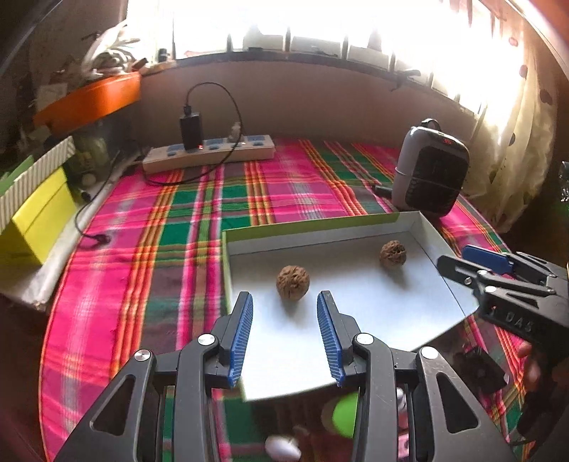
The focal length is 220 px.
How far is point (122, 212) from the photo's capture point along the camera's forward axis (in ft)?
0.862

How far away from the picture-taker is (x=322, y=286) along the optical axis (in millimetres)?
201

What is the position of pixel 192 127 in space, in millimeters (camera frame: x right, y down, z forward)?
(-167, -206, 333)

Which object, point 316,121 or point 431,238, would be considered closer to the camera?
point 431,238

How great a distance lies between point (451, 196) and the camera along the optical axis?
25.6cm

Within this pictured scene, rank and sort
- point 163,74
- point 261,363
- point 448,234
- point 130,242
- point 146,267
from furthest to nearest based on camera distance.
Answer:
point 163,74, point 448,234, point 130,242, point 146,267, point 261,363

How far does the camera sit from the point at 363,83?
417mm

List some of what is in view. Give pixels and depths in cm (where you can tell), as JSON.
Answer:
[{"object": "power strip", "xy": [210, 153], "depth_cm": 35.4}, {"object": "orange tray", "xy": [92, 100]}]

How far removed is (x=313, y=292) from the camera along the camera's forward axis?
0.196 m

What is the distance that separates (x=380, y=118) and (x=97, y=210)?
2.207ft

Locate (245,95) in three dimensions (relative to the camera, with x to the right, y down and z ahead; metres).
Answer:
(-0.090, -0.340, 0.423)

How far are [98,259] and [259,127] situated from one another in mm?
445

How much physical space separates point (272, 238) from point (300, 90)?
41.6 cm

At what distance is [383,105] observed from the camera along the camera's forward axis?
17.94 inches

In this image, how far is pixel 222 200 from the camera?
0.287 m

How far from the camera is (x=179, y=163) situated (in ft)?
1.148

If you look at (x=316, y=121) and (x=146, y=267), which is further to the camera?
(x=316, y=121)

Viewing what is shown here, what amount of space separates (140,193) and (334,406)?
1.252 ft
